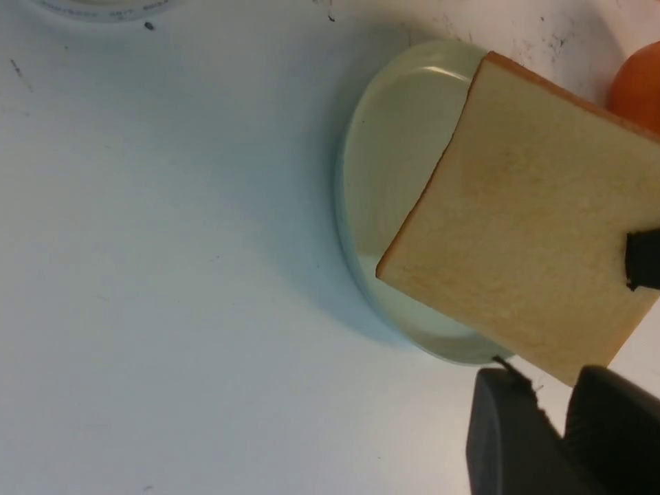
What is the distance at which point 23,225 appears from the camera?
0.238 m

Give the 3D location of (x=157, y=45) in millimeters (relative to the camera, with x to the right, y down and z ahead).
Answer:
(-78, -91, 278)

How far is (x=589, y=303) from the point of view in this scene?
0.279m

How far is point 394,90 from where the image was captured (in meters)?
0.349

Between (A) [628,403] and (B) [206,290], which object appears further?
(B) [206,290]

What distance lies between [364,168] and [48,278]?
0.166m

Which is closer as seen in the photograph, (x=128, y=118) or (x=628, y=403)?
(x=628, y=403)

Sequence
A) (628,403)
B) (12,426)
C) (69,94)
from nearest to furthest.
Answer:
(628,403) < (12,426) < (69,94)

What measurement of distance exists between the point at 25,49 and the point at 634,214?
255 millimetres

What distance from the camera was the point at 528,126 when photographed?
10.25 inches

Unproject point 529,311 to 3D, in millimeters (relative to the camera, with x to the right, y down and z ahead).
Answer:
(91, 29, 288)

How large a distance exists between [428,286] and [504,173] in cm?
6.4

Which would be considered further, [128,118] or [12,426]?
[128,118]

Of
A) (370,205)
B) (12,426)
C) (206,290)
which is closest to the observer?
(12,426)

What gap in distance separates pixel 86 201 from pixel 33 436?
0.309 ft

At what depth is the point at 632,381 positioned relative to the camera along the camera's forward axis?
461 millimetres

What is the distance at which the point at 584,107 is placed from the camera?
0.253 metres

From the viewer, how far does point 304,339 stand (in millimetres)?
306

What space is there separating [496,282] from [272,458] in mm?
132

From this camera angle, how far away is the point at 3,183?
236 mm

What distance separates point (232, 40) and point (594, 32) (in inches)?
12.09

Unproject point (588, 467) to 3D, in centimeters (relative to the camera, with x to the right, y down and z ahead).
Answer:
(4.3, 3.7, 10.5)

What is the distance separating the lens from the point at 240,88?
0.982 ft
